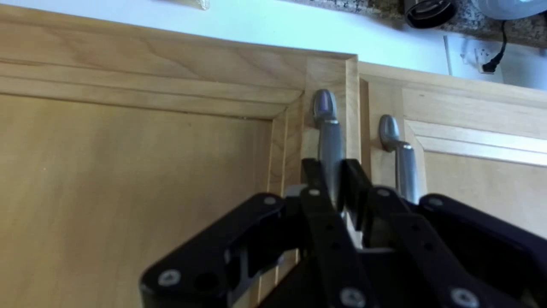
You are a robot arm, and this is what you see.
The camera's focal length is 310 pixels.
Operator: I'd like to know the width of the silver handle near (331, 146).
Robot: Approximately 0.014 m.
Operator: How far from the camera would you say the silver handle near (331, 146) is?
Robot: Approximately 0.173 m.
